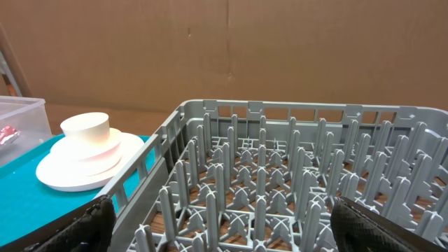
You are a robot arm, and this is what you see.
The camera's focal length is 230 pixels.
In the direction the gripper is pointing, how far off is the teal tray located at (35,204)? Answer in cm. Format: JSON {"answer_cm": 19.7}
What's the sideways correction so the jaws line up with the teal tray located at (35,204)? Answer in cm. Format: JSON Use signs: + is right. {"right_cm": -29.6}
